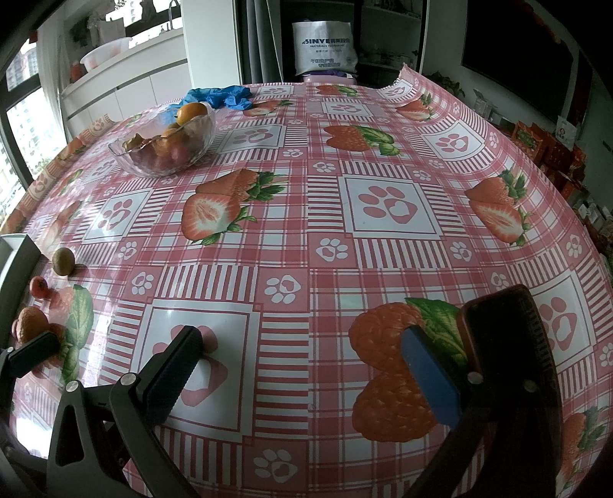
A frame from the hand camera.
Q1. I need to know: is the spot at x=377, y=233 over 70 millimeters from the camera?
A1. Yep.

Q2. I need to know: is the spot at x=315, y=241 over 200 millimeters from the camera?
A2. Nope.

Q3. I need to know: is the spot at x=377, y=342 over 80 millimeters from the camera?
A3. Yep.

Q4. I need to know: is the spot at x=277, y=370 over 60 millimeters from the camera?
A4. Yep.

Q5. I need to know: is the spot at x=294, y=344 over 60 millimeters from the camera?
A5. Yep.

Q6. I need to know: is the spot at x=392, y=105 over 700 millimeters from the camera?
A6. Nope.

